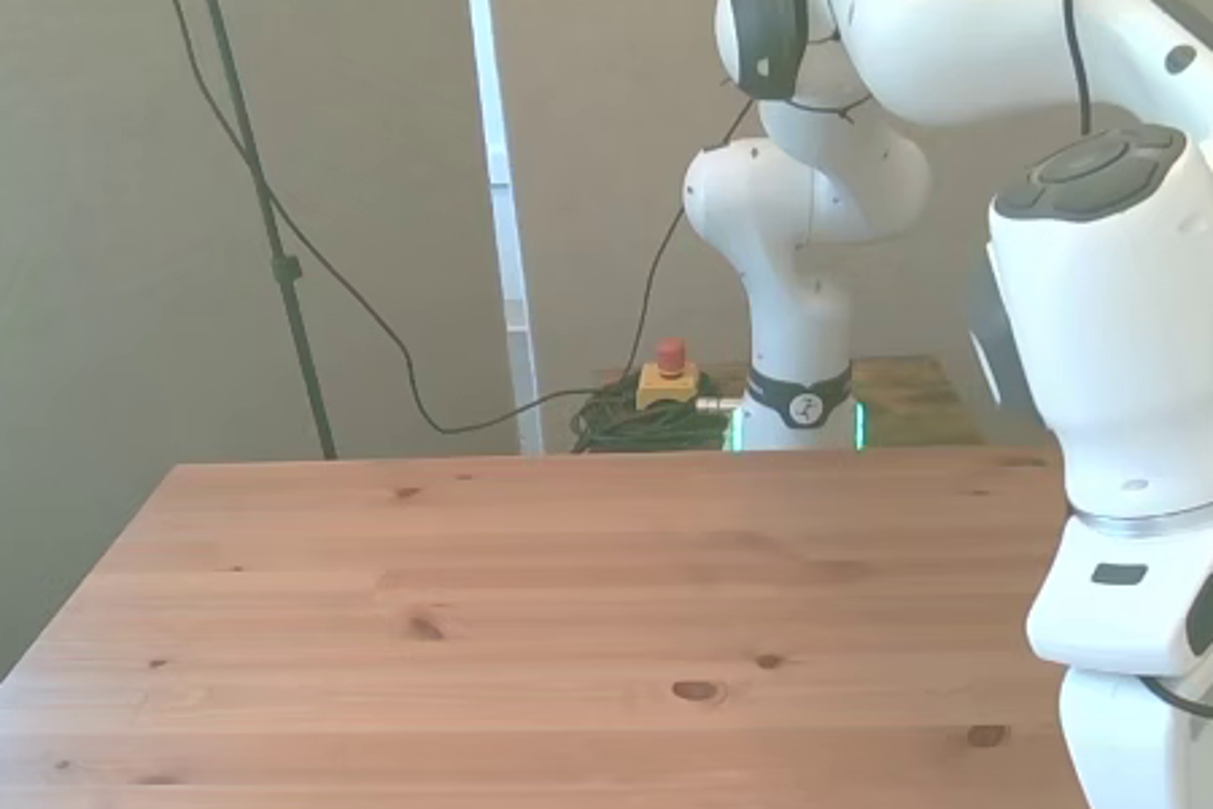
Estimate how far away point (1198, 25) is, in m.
0.51
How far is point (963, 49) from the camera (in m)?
0.57
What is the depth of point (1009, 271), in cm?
40.2
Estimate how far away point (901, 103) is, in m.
0.62
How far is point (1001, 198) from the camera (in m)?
0.41
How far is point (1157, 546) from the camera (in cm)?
40.7
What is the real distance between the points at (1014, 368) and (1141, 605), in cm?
11.7
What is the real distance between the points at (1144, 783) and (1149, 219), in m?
0.21
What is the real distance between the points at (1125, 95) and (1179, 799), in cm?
36.6
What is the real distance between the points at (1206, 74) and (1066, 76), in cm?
9.3
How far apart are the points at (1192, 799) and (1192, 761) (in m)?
0.01
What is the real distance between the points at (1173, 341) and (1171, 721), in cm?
13.8
